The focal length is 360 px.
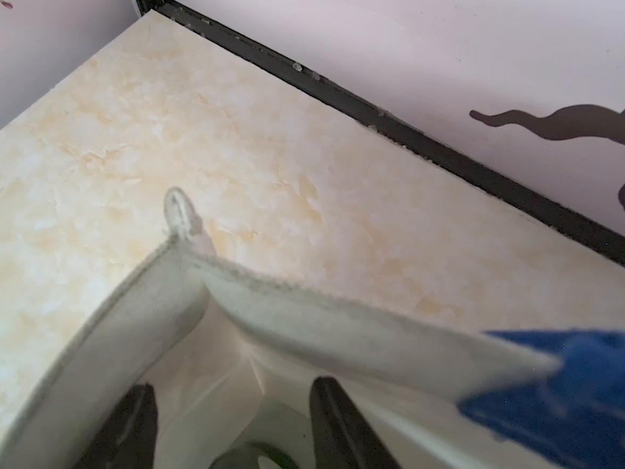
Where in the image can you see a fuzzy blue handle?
[622,417]

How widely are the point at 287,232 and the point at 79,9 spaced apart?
411mm

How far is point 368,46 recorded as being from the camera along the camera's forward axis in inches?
14.70

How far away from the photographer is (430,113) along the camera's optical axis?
15.46 inches

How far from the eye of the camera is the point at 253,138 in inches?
14.55

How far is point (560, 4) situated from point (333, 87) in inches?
8.06

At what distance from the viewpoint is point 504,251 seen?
33.7cm

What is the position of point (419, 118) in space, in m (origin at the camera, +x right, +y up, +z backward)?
(0.108, 0.116, -0.404)

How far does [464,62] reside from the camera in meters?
0.34

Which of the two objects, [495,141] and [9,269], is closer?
[9,269]

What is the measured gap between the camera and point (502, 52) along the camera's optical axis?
0.32 meters

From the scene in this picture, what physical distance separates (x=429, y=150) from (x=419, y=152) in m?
0.01

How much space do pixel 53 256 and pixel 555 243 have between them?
1.443 ft

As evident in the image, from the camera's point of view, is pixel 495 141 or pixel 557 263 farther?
pixel 495 141

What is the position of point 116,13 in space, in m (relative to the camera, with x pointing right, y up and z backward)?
(-0.287, 0.303, -0.456)

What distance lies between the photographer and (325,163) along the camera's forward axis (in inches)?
14.22

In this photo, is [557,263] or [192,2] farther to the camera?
[192,2]

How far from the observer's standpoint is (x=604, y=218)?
1.223 feet
